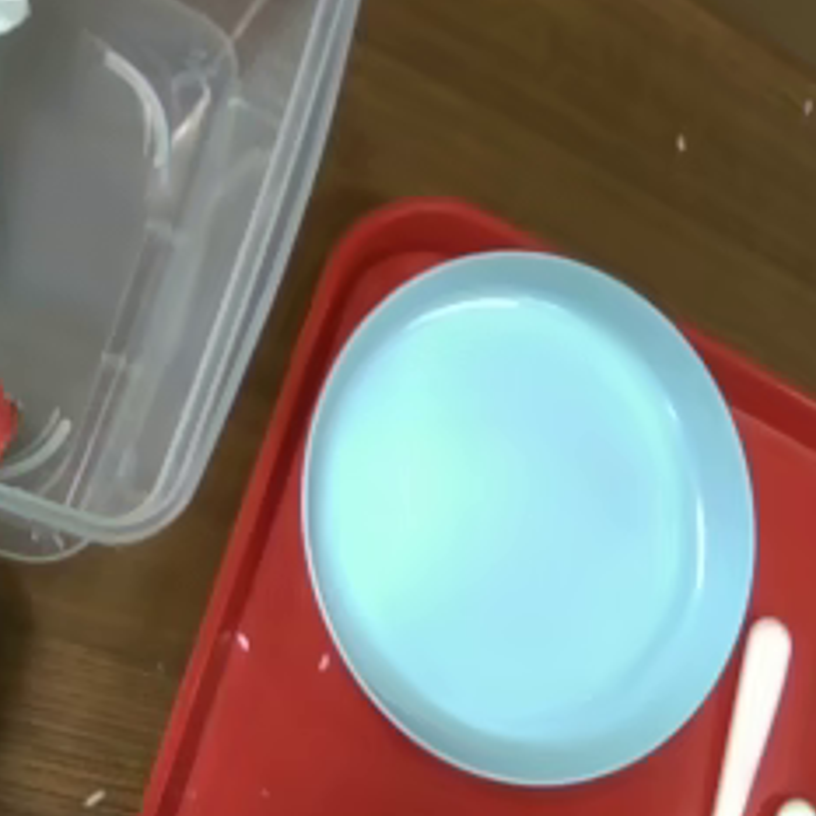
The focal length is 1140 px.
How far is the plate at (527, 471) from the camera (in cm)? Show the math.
Real size ≈ 18.4 cm
Opposite edges: (528, 253), (528, 782)
Apparent size = 782 - 253 = 529 px
Distance from the camera = focal length × real size / apparent size = 1140 × 18.4 / 529 = 39.7 cm
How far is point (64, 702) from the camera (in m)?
0.342
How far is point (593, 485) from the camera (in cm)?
42.2
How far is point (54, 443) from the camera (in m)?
0.344
